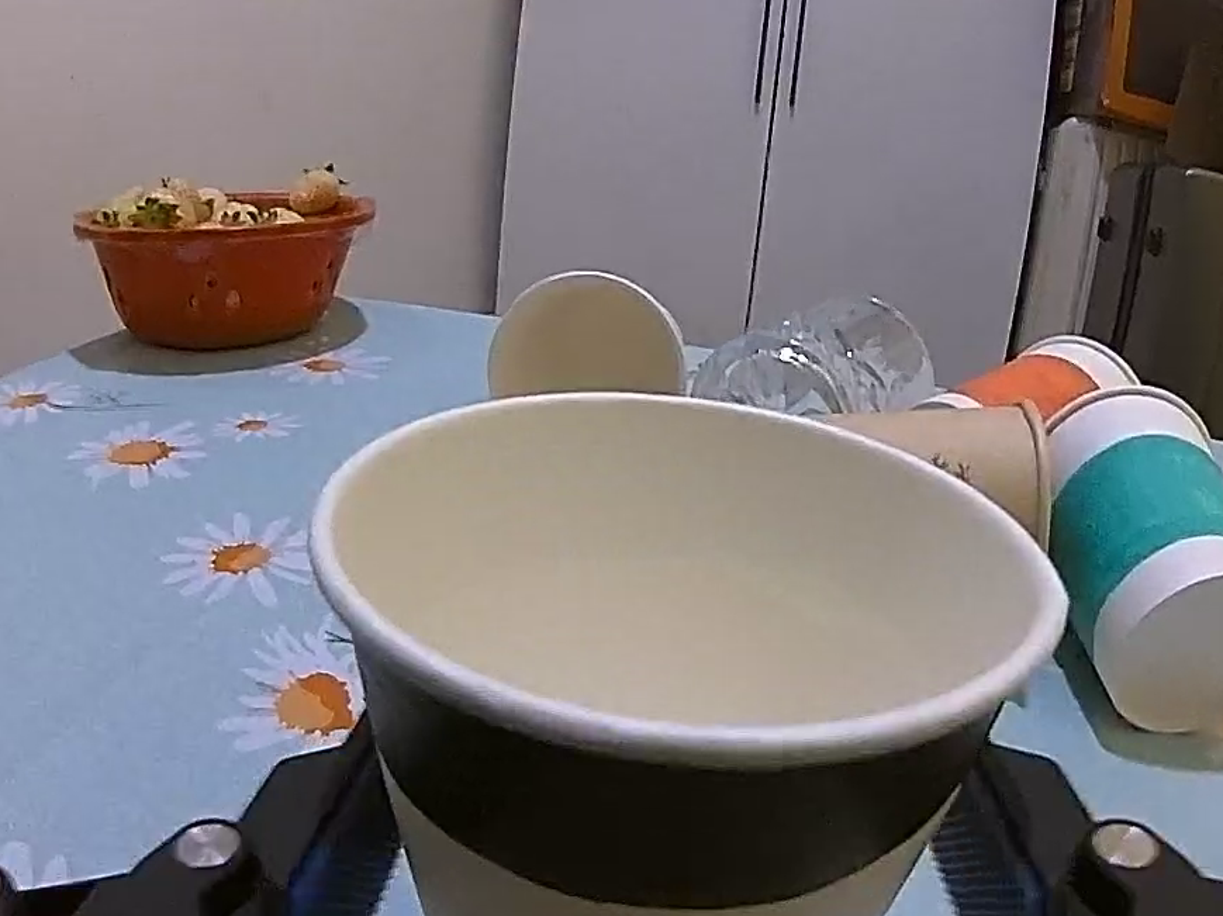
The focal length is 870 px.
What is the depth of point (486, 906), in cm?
7.2
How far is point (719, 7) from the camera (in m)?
1.449
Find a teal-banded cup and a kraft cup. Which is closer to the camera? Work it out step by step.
Teal-banded cup: at (1181, 616), depth ≈ 18.1 cm
Kraft cup: at (580, 331), depth ≈ 31.5 cm
Comparison: 18.1 < 31.5
Closer to the camera: teal-banded cup
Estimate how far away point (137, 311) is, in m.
0.405
